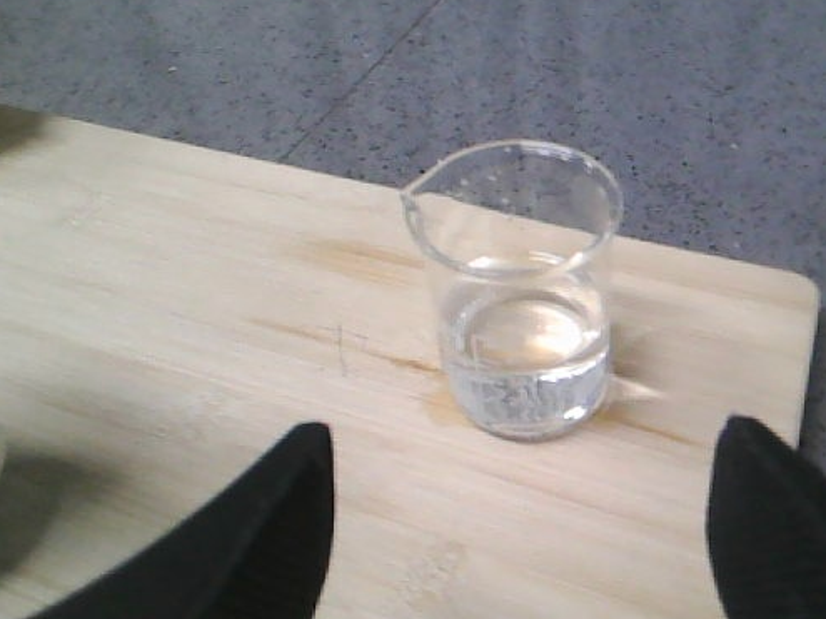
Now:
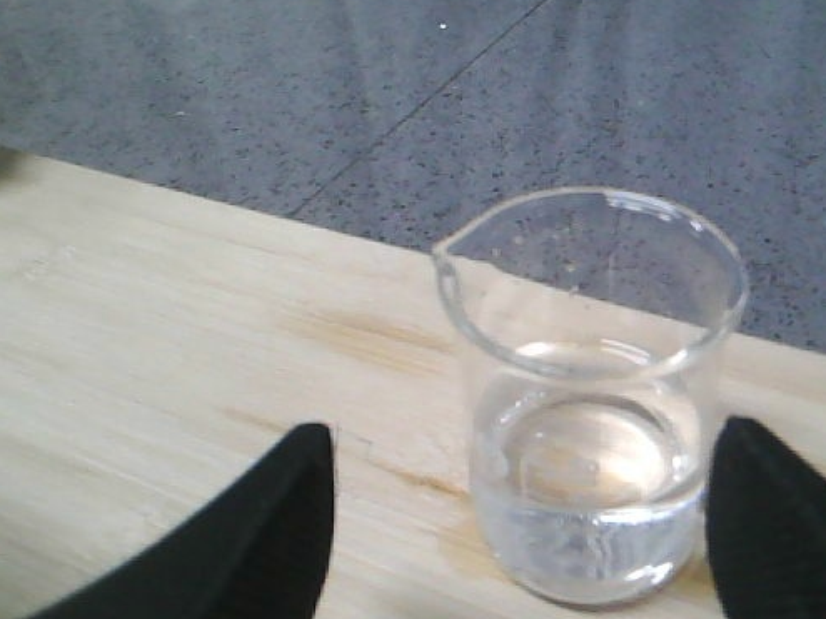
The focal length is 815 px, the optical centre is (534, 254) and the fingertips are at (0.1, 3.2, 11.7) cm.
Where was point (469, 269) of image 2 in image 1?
[429, 204]
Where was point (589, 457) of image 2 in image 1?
[526, 337]
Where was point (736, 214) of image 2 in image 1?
[660, 142]
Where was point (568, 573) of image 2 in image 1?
[514, 417]
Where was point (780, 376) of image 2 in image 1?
[678, 273]
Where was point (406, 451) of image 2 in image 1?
[393, 342]
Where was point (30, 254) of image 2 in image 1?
[71, 204]
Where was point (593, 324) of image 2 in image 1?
[523, 240]
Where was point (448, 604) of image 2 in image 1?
[429, 444]
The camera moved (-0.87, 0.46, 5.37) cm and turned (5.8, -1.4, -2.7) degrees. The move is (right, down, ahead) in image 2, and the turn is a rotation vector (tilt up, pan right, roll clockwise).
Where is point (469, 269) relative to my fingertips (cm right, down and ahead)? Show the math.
In image 1: (429, 204)
Lens distortion: small
With the camera's turn undone = (429, 204) rotated by (-5.8, 1.4, 2.7) degrees = (450, 282)
Parallax in x = 450 − 469 = -19 px
Pixels from centre = 450 − 534 = -84 px
Depth = (focal length × move right − pixels from centre × move ahead) ÷ parallax = (815 × (-0.87) − (-84) × 5.37) ÷ (-19) = (-709.05 − (-451.08)) ÷ (-19) = -257.97 ÷ (-19) = 13.6 cm
Right of the camera = (x − centre x) × depth ÷ focal length = (469 − 534) × 13.6 ÷ 815 = -1.1 cm
Down from the camera = (y − centre y) × depth ÷ focal length = (269 − 254) × 13.6 ÷ 815 = 0.3 cm
Offset = (right, down, depth) − fingertips = (-1.1, 0.3, 13.6) − (0.1, 3.2, 11.7) = (-1.2, -2.9, 1.9) cm
Is that point where the fingertips would close? no
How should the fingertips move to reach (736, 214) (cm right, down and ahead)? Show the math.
In image 1: (660, 142)
Lens distortion: small
With the camera's turn undone = (660, 142) rotated by (-5.8, 1.4, 2.7) degrees = (683, 231)
Parallax in x = 683 − 736 = -53 px
Pixels from centre = 683 − 534 = 149 px
Depth = (focal length × move right − pixels from centre × move ahead) ÷ parallax = (815 × (-0.87) − 149 × 5.37) ÷ (-53) = (-709.05 − 800.13) ÷ (-53) = -1509.18 ÷ (-53) = 28.5 cm
Right of the camera = (x − centre x) × depth ÷ focal length = (736 − 534) × 28.5 ÷ 815 = 7.1 cm
Down from the camera = (y − centre y) × depth ÷ focal length = (214 − 254) × 28.5 ÷ 815 = -1.4 cm
Offset = (right, down, depth) − fingertips = (7.1, -1.4, 28.5) − (0.1, 3.2, 11.7) = (7.0, -4.6, 16.8) cm
Is that point where the fingertips would close? no
